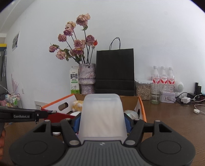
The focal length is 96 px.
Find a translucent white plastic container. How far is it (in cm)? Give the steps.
Position in the image: (102, 116)
Endpoints: (80, 118), (124, 118)
Size in the image = 124 - 80 = 44 px
Physical size ≈ 4.8 cm
Distance = focal length * physical size / size in the image = 96 * 4.8 / 44 = 10.5 cm
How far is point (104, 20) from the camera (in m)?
0.632
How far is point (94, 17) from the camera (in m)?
0.645
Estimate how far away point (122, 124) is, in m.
0.095
